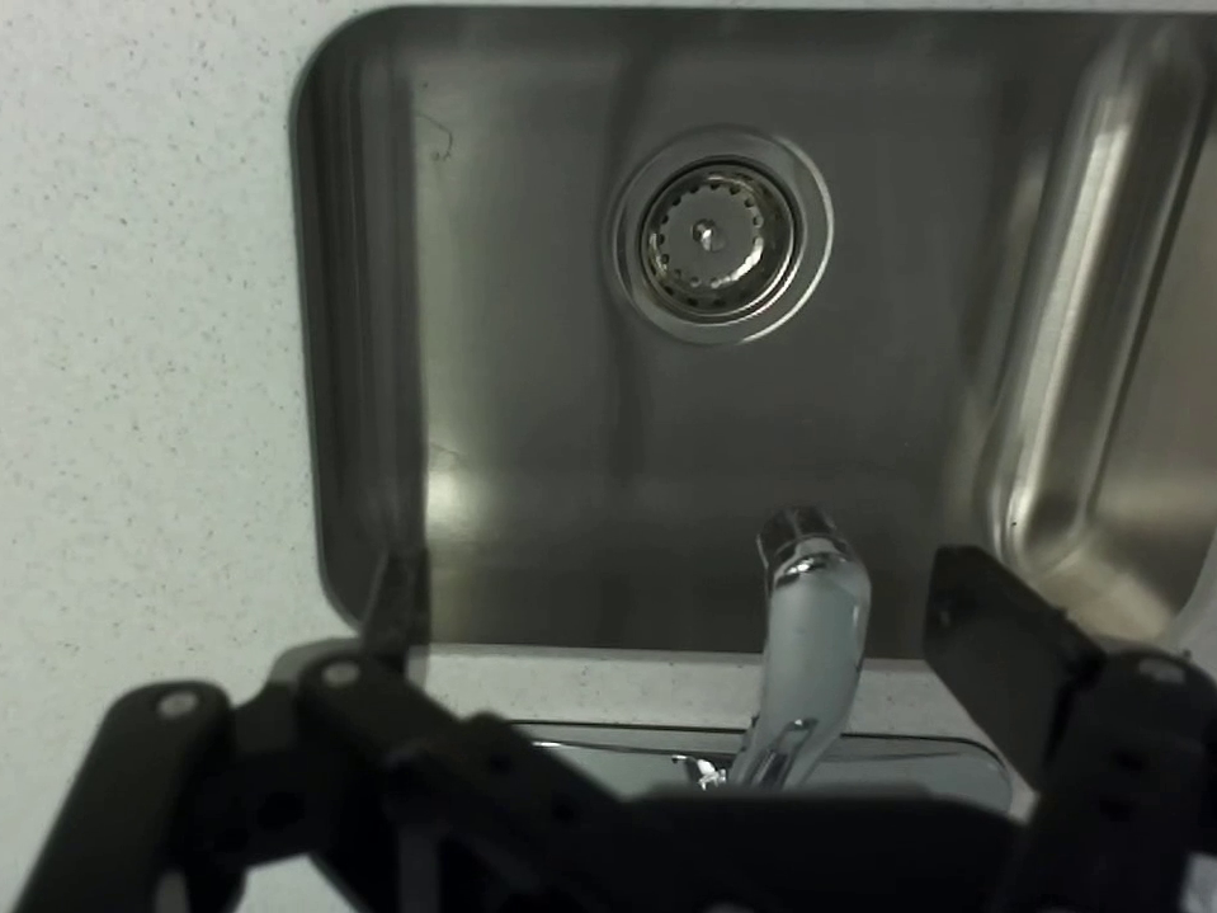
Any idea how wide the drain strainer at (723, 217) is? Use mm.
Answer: About 118 millimetres.
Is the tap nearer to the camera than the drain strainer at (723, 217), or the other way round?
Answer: The tap.
